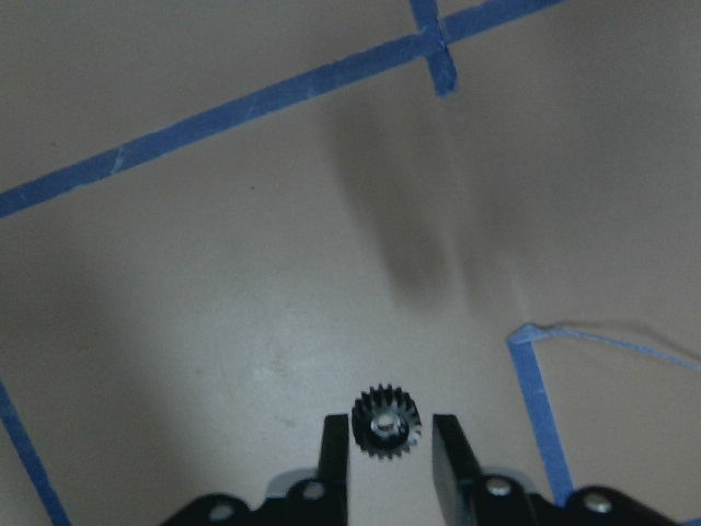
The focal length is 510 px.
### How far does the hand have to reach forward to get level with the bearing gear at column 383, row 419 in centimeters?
2.1

